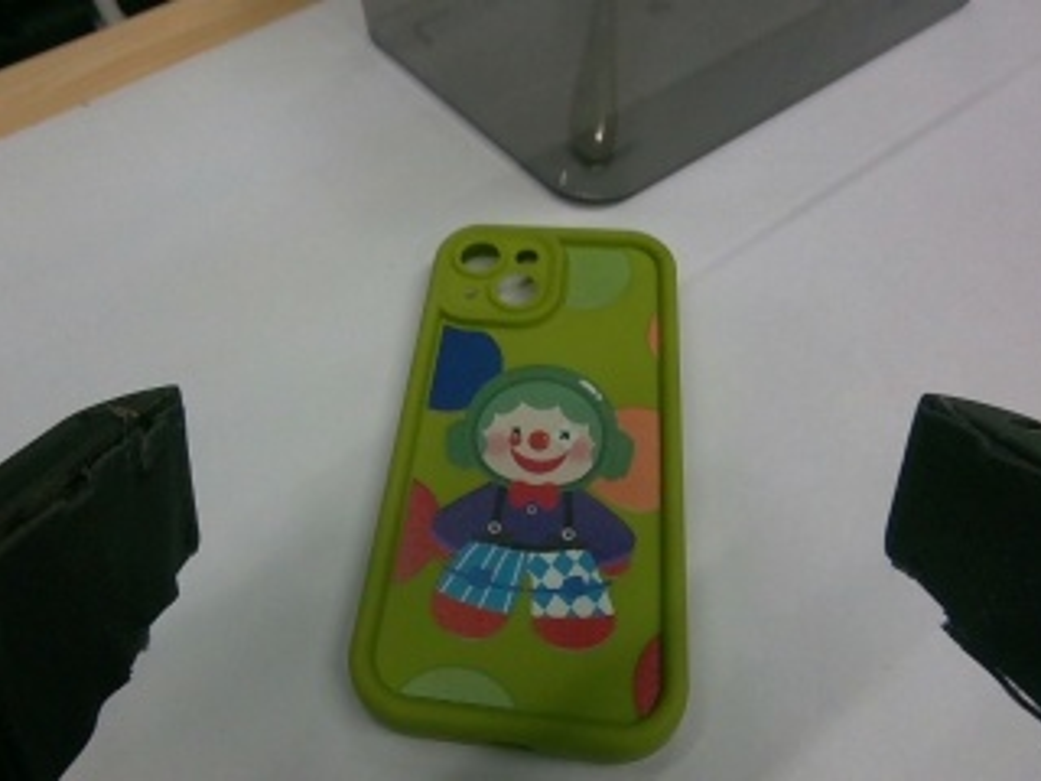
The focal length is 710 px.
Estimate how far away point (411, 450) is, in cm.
18.9
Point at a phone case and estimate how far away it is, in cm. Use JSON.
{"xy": [518, 639], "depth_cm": 16.1}
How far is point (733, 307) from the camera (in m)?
0.22
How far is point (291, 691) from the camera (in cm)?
17.0
